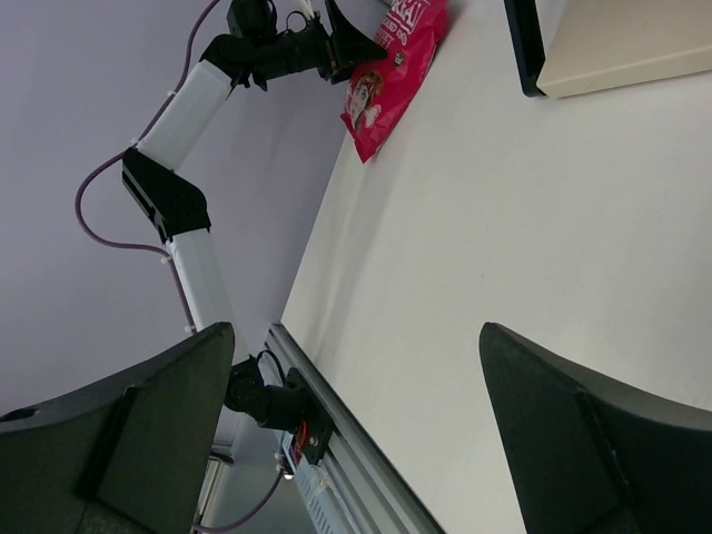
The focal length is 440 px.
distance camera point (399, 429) 0.456 m.
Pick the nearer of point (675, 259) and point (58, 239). Point (675, 259).
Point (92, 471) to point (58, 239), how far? 0.840 m.
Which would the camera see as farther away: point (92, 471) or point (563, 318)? Point (563, 318).
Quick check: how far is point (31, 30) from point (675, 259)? 0.905 m.
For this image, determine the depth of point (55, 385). 0.794 m.
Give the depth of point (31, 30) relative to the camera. 0.680 m.
